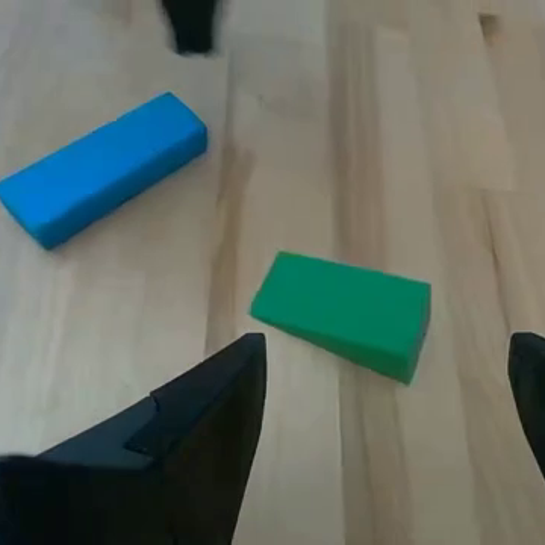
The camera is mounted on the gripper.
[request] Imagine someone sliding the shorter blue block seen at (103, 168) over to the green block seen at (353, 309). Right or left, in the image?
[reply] right
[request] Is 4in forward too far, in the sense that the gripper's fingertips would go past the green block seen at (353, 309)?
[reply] yes
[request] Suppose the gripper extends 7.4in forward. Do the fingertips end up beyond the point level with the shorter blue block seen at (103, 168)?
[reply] yes
